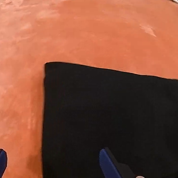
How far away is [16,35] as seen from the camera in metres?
0.355

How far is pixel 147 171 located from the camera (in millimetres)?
189

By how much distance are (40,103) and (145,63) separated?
0.264 m

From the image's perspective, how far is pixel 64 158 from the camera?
18.4cm

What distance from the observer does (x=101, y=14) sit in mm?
461

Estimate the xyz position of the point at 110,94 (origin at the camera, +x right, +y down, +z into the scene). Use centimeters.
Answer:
(3.8, 0.9, 25.6)

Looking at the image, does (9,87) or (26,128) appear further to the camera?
(9,87)

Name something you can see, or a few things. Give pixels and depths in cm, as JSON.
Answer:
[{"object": "black pants", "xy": [118, 124], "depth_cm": 22.7}, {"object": "orange plush bed cover", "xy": [6, 61], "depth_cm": 29.2}]

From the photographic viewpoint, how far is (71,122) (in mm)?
218

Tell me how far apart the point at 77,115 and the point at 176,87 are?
0.798ft

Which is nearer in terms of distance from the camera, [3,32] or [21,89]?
[21,89]

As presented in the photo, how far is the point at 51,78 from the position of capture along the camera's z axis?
0.259 m

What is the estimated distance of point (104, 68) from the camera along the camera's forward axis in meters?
0.307

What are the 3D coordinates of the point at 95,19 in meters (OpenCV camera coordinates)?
(0.031, -0.228, 0.436)

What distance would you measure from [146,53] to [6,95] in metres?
0.350

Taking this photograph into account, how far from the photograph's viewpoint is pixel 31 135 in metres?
0.202

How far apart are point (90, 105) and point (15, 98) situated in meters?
0.136

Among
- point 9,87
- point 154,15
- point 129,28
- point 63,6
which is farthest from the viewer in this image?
point 154,15
